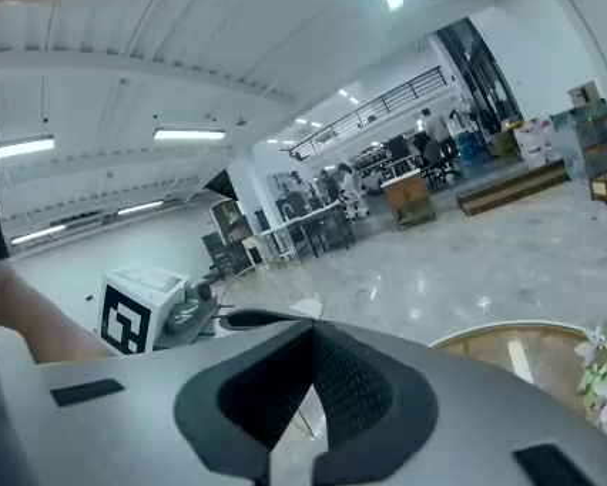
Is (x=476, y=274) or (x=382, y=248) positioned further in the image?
(x=382, y=248)

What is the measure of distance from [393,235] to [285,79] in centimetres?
306.1

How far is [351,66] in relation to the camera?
2.90m

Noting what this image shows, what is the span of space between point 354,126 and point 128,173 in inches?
213.25

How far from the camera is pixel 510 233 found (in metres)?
1.49

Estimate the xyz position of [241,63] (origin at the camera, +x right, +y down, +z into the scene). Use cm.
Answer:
(-81.9, -225.4, 213.1)

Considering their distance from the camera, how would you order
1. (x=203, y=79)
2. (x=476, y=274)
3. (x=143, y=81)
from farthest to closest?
(x=203, y=79)
(x=143, y=81)
(x=476, y=274)

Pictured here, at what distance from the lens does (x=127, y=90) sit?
65.19 inches

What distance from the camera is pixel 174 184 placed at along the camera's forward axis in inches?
179.87

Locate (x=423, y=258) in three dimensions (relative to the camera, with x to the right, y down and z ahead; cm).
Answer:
(122.6, 18.1, 202.0)

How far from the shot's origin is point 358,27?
2.05 m

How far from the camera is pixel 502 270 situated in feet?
3.93

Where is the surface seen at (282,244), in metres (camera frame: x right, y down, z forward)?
(-0.454, 0.035, 4.704)

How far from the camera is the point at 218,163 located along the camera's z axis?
4.67 meters

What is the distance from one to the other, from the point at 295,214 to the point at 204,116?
8.100ft

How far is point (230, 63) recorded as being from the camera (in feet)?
6.73

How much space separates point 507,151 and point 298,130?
4.85 m

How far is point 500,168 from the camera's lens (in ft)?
8.26

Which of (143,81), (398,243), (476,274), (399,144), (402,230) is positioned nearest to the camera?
(476,274)

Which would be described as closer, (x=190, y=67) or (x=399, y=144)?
(x=190, y=67)

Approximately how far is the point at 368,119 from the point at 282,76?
3.41 m

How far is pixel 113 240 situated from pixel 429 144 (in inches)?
282.94

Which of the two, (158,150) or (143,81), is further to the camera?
(158,150)
